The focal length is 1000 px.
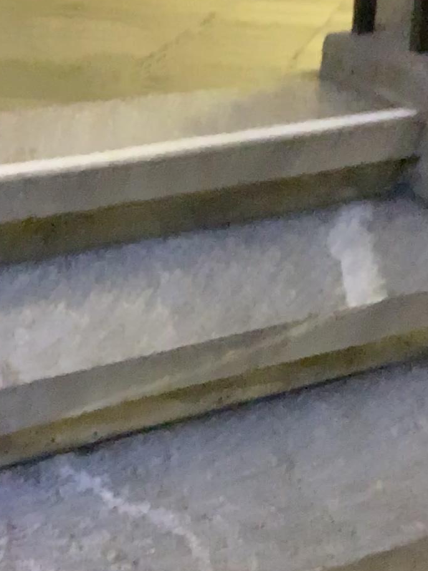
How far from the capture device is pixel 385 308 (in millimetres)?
1492

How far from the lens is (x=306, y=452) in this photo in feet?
4.51

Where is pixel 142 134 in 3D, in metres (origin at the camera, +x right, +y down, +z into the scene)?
(-0.12, -0.25, 1.67)

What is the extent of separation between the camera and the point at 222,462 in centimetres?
135

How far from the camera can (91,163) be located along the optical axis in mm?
1569

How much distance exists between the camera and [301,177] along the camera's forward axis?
5.84ft

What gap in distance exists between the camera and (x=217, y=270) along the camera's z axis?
5.11 ft

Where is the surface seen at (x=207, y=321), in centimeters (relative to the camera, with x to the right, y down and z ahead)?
(-1, 5, 140)

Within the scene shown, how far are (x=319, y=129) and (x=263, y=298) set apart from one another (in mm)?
388

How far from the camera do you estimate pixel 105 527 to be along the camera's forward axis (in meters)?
1.23

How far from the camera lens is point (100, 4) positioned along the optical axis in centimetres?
281

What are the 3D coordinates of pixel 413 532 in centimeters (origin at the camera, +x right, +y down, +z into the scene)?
(25, 31, 124)

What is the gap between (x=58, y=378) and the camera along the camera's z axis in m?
1.29
